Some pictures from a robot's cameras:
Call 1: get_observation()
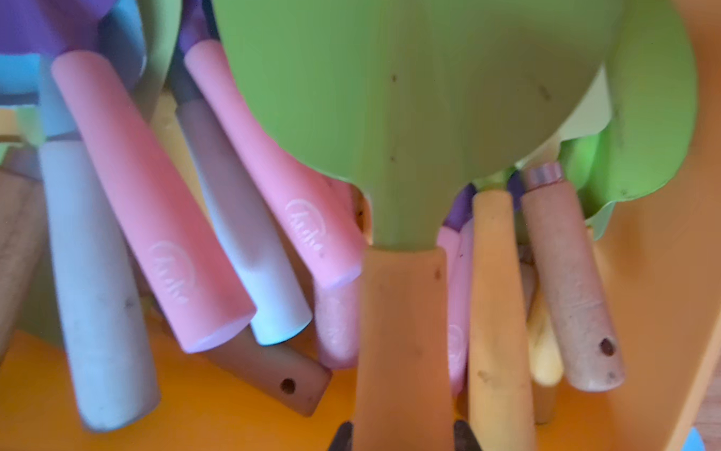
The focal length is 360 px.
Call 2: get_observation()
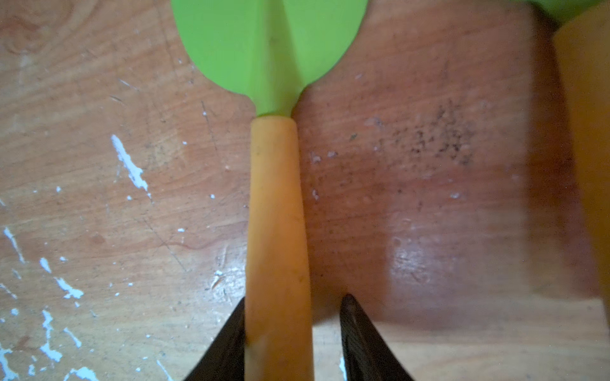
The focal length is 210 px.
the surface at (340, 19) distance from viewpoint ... 7.5 centimetres.
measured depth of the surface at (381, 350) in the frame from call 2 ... 6.5 centimetres.
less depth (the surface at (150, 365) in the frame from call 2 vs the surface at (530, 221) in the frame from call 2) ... The surface at (530, 221) in the frame from call 2.
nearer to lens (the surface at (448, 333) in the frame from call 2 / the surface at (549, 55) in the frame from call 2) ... The surface at (549, 55) in the frame from call 2.
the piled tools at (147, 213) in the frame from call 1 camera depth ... 12.7 centimetres.
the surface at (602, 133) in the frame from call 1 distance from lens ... 14.4 centimetres.
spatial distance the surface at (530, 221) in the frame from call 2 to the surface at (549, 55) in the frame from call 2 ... 5.1 centimetres.
